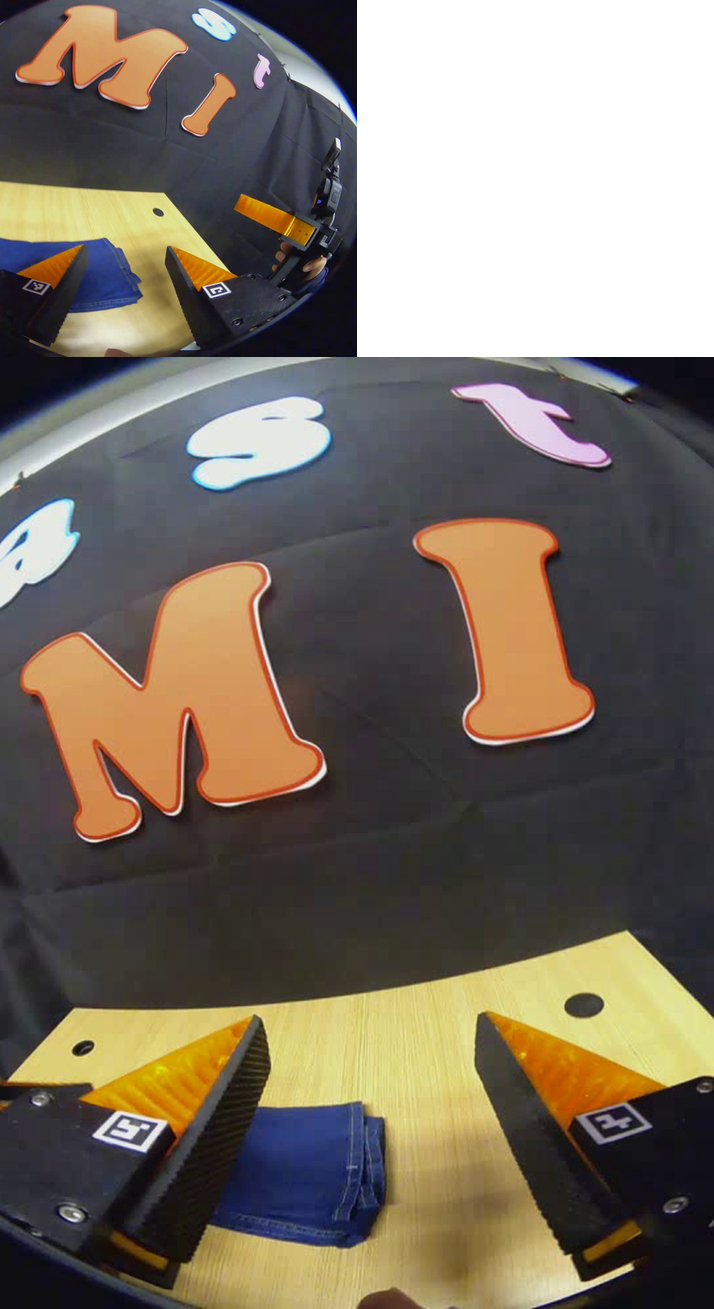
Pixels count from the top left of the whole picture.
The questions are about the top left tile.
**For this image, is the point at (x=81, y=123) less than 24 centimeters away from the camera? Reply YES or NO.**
NO

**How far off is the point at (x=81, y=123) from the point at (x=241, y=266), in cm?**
About 126.8 centimeters apart.

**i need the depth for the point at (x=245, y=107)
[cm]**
The point at (x=245, y=107) sits about 44.5 centimeters away.

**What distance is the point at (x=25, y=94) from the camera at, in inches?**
6.9 inches from the camera.

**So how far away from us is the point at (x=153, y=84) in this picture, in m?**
The camera is 0.346 meters from the point at (x=153, y=84).

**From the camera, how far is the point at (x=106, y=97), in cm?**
About 31.1 centimeters.

